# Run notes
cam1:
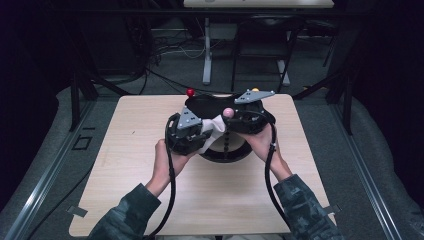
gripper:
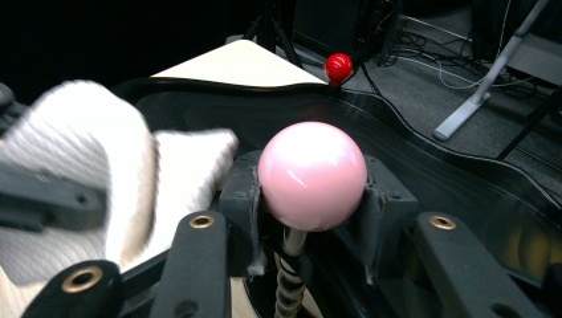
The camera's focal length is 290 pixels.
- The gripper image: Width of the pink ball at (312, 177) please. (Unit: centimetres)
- 3.1 cm.
